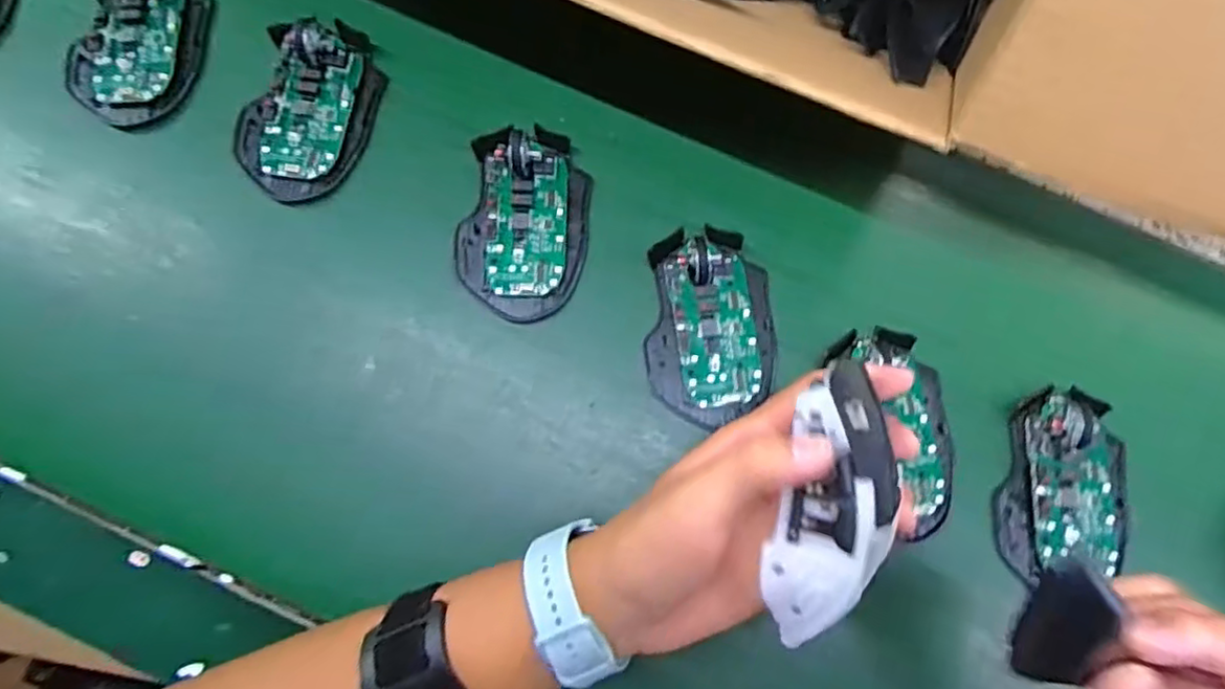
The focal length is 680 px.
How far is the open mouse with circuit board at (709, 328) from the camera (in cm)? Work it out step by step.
Opposite edges: (710, 225), (709, 430)
Actual size ≈ 11.6 cm
Apparent size = √((710 − 709)² + (430 − 225)²) = 205 px
Distance from the camera = focal length × actual size / apparent size = 680 × 11.6 / 205 = 38.5 cm
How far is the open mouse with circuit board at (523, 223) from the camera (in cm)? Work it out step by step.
Opposite edges: (523, 128), (523, 324)
Actual size ≈ 11.4 cm
Apparent size = 324 − 128 = 196 px
Distance from the camera = focal length × actual size / apparent size = 680 × 11.4 / 196 = 39.6 cm
